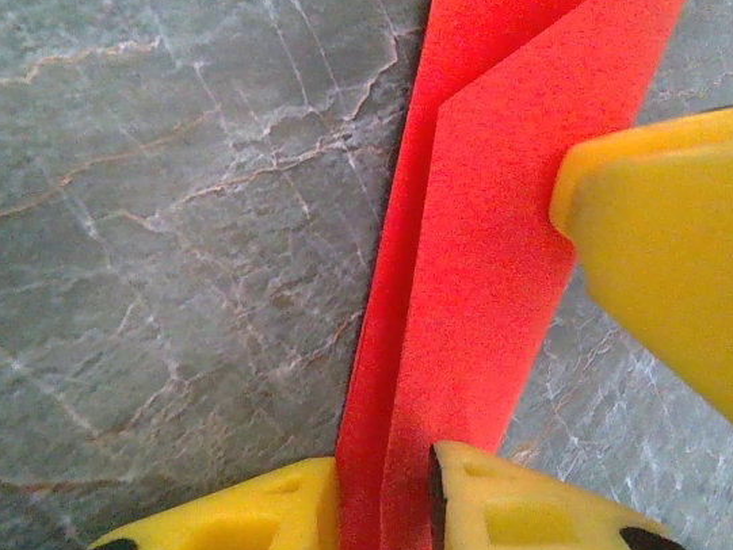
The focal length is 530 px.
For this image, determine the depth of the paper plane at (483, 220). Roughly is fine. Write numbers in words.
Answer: Ten centimetres
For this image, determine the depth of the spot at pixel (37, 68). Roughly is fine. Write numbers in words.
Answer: Seven centimetres
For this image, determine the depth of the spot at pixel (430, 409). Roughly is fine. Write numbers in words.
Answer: Ten centimetres
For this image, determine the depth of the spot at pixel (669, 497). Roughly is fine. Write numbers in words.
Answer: Eighteen centimetres
